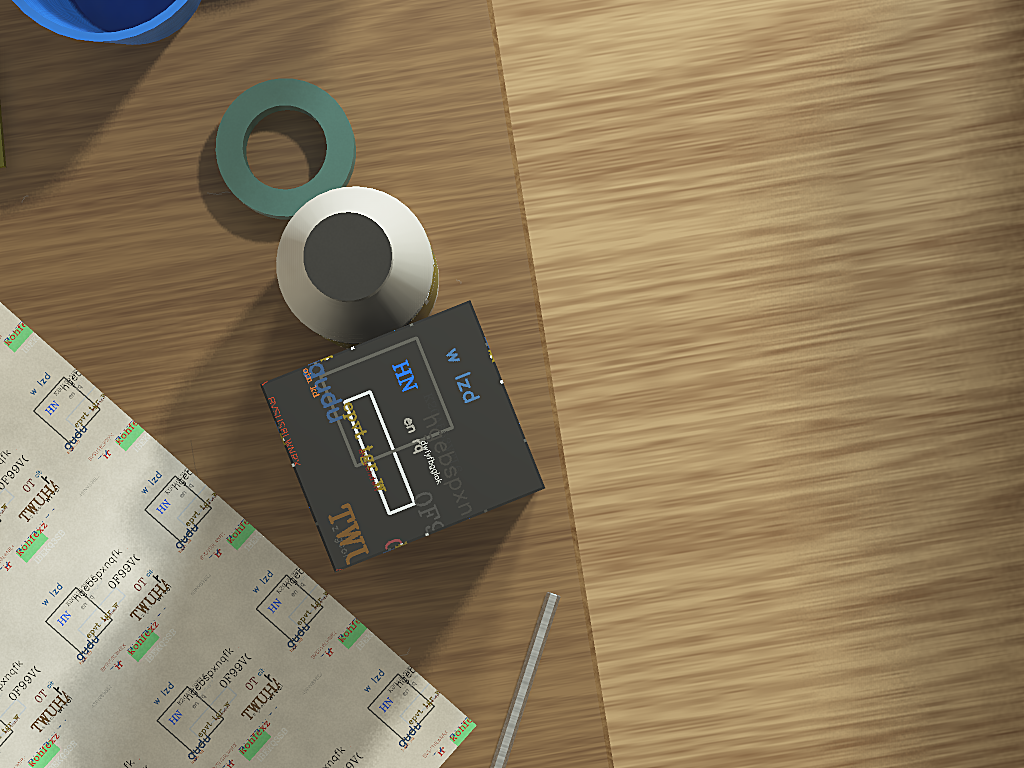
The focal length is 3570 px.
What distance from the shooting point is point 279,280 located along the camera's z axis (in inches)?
49.34

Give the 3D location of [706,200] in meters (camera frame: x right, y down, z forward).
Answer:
(0.118, -0.111, 2.159)

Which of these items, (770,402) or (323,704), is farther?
(770,402)

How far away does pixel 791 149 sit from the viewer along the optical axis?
2.16 m

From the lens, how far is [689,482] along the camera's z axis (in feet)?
7.07

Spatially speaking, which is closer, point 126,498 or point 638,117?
point 126,498

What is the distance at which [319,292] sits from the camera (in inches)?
48.30

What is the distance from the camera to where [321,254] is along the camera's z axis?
1.20 m

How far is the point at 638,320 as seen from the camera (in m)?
2.16

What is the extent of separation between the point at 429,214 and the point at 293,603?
15.8cm

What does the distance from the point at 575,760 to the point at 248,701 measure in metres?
0.13

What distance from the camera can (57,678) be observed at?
136.7cm

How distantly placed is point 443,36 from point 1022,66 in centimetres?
85.9

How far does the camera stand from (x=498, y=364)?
137.0 centimetres

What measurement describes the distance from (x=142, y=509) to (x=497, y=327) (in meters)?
0.15

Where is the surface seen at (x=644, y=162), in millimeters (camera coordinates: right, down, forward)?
(80, -134, 2160)

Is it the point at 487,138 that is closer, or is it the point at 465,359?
the point at 465,359
